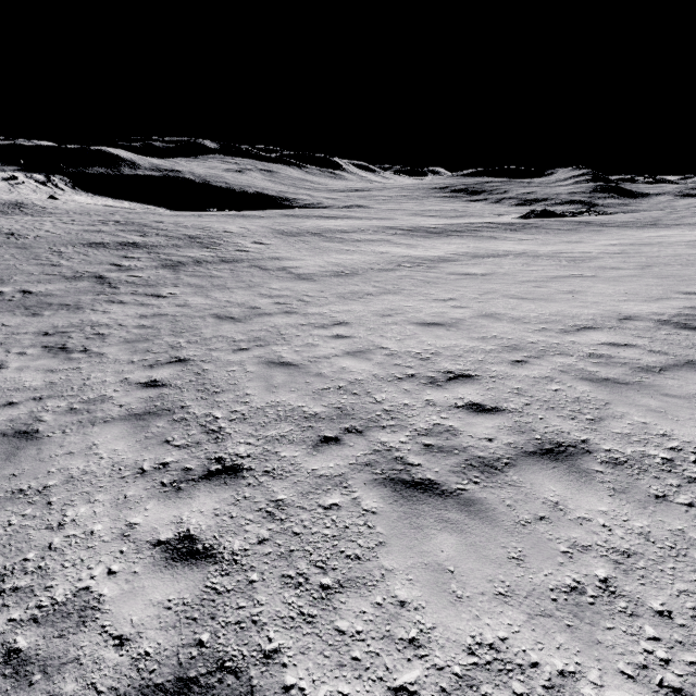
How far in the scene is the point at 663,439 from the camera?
4.29 metres

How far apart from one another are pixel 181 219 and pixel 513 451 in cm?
6726

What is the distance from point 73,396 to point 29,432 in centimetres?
110

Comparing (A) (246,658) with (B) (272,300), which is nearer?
(A) (246,658)

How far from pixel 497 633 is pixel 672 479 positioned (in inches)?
108

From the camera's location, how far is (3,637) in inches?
106

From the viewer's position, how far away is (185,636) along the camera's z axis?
2.61 metres

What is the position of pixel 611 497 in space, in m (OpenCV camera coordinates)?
(2.67, 1.51, 3.53)

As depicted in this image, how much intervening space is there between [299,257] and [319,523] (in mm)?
18870

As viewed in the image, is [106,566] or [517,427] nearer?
[106,566]

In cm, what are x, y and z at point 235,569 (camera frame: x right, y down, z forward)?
(-100, 196, 308)

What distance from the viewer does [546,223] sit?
4078cm

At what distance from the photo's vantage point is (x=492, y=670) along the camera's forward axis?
2295mm

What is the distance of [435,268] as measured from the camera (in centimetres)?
1750

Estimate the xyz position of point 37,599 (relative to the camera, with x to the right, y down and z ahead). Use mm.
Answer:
(-2630, 2132, 2947)

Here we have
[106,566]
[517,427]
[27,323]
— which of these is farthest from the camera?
[27,323]

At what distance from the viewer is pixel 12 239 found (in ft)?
69.2

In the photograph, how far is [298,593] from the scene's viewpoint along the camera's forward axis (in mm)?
2848

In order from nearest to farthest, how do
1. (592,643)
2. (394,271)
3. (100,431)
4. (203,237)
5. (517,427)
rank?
(592,643), (517,427), (100,431), (394,271), (203,237)

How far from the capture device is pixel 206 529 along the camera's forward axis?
11.5 ft

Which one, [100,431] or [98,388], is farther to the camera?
[98,388]

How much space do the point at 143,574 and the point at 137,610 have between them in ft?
1.08

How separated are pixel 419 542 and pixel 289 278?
13.6m
